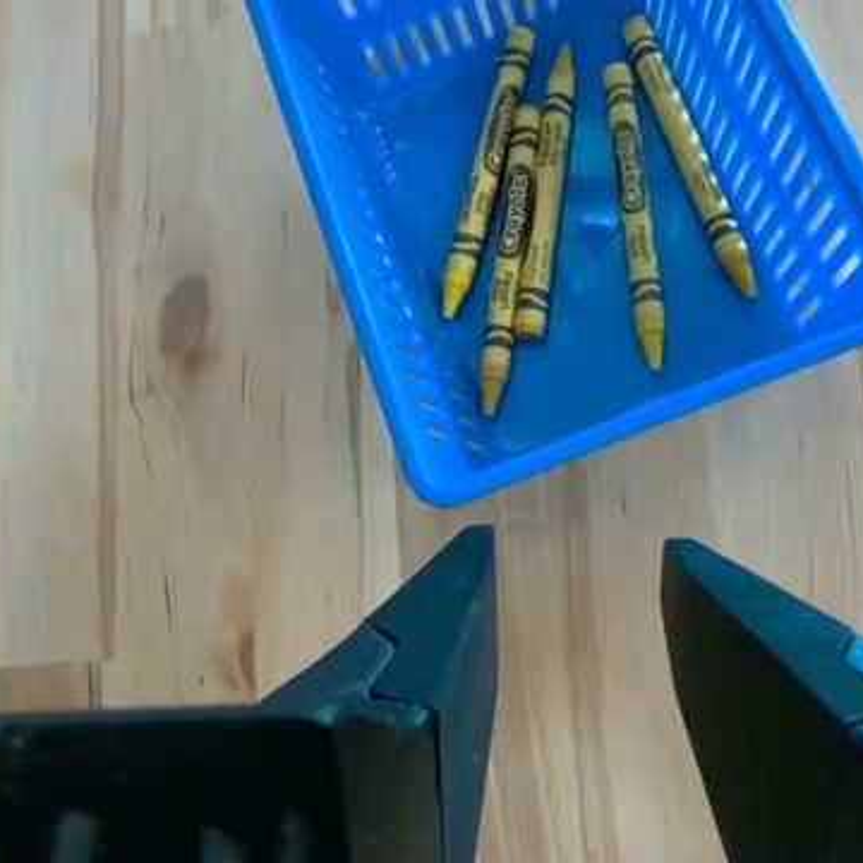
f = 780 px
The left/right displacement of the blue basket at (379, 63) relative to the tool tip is 54 mm to the left.
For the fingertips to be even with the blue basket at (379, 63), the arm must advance 160 mm.
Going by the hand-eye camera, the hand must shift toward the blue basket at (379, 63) up.
